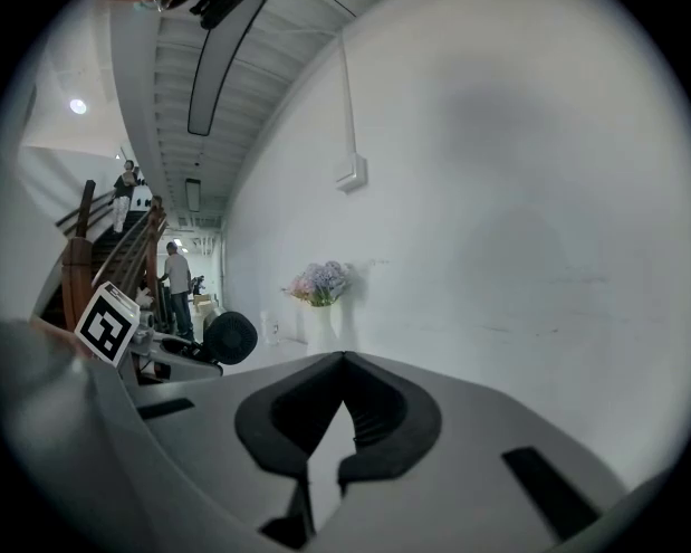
I need to know which is nearer the camera, the hair dryer at (231, 335) or the surface at (347, 340). -> The hair dryer at (231, 335), by the look of it.
closer one? the surface at (242, 297) / the surface at (428, 307) -> The surface at (428, 307), it seems.
How far back from the lens is the surface at (293, 274), in mm? -> Approximately 760 mm.
At what distance from the camera does the surface at (281, 377) appear, in mm? -> Approximately 76 mm.
Order the surface at (476, 329) and the surface at (228, 215) by distance to the camera: which is closest? -> The surface at (476, 329) is the nearer one.
